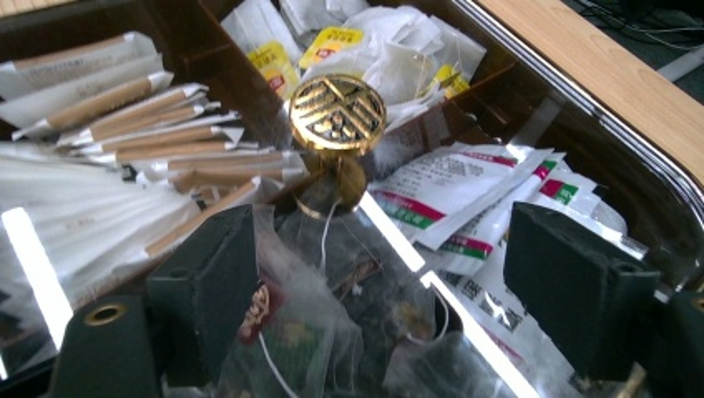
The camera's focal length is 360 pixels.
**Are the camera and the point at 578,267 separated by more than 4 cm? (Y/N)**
Y

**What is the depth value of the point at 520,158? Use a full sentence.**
The z-distance from the camera to the point at 520,158 is 16.8 cm.

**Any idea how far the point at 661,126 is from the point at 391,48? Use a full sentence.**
The distance of the point at 661,126 from the point at 391,48 is about 22.8 cm.

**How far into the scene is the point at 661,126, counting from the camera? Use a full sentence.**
From the viewpoint of this photo, the point at 661,126 is 26.5 cm away.

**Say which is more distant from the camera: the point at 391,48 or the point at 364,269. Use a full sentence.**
Of the point at 391,48 and the point at 364,269, the one farther from the camera is the point at 391,48.

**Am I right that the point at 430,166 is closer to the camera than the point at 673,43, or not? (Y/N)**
Y

